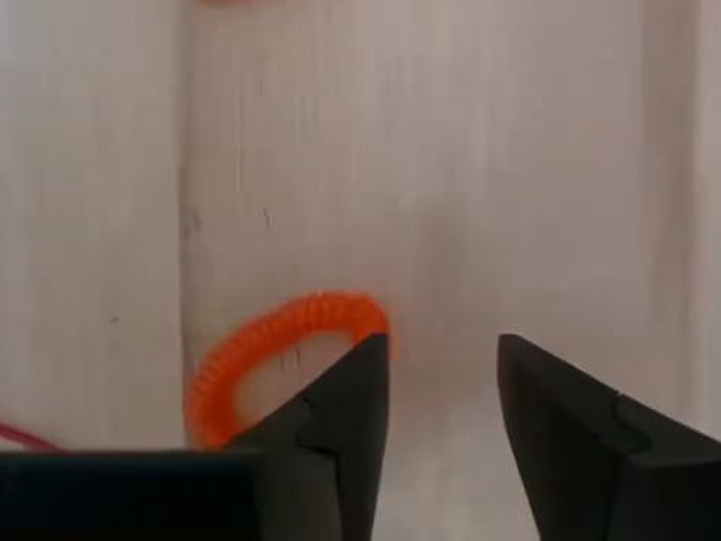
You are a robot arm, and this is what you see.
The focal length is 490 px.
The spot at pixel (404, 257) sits 13.0 cm from the camera.
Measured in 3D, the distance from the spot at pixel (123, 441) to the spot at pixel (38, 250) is 5.7 cm.
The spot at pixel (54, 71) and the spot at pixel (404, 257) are 10.6 cm apart.
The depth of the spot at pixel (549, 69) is 12.5 cm.
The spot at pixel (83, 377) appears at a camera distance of 13.8 cm.
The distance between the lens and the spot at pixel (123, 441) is 13.8 cm.
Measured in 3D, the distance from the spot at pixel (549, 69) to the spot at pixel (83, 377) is 15.1 cm.
